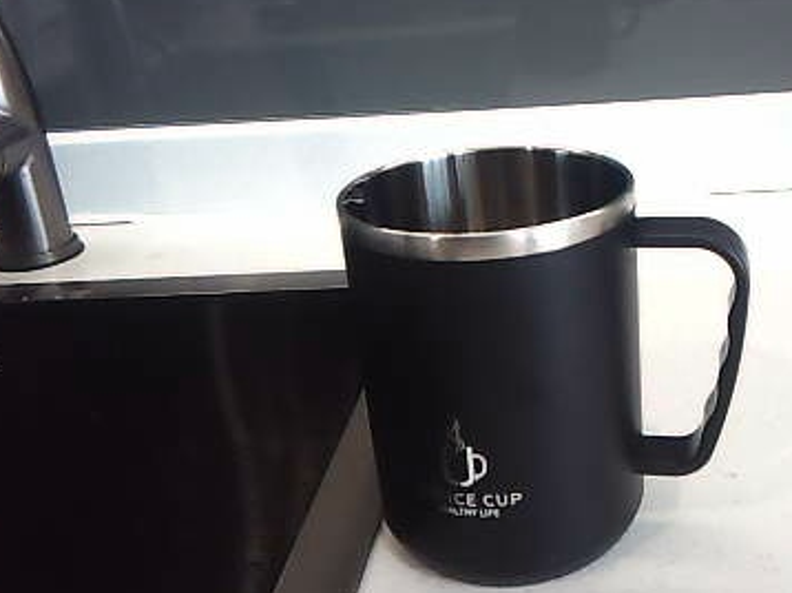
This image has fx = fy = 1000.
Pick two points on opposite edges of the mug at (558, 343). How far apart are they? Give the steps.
Physical size ~ 12.7 cm
Edge pixels: (528, 148), (592, 559)
Size in pixels = sqrt((592 - 528)**2 + (559 - 148)**2) = 416 px
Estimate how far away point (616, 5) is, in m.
0.588
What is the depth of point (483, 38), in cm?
59.7
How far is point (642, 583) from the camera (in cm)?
28.7
